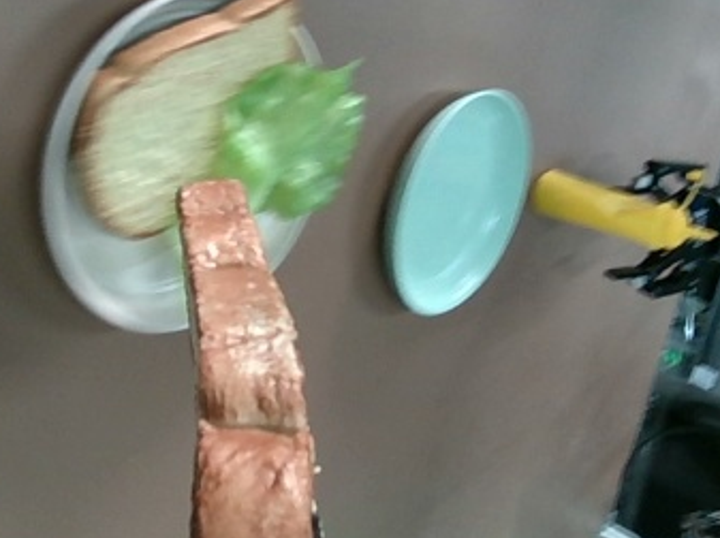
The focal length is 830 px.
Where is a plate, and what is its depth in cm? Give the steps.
Position in the image: (460, 195)
Opposite edges: (413, 311), (501, 91)
Apparent size = √((501 − 413)² + (311 − 91)²) = 237 px
Physical size ≈ 20.3 cm
Distance = focal length × physical size ÷ apparent size = 830 × 20.3 ÷ 237 = 71.1 cm
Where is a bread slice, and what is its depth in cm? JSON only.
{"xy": [146, 135], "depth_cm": 42.2}
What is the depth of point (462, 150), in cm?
72.3
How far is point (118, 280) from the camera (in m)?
0.471
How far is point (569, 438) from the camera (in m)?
1.262
